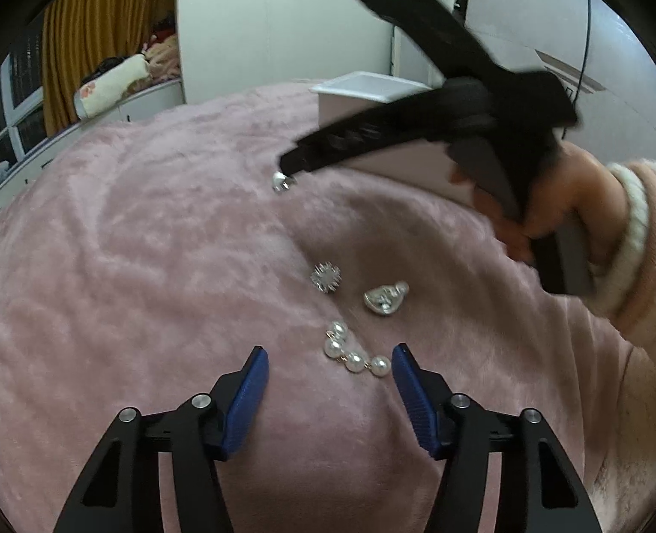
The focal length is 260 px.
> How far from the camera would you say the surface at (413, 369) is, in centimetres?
It's roughly 9cm from the lens.
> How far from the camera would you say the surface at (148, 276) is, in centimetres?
It's roughly 15cm from the lens.
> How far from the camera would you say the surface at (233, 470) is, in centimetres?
It's roughly 9cm from the lens.
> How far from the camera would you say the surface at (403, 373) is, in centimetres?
It's roughly 10cm from the lens.
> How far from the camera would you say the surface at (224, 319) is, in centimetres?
It's roughly 14cm from the lens.
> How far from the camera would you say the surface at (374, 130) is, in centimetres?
It's roughly 9cm from the lens.
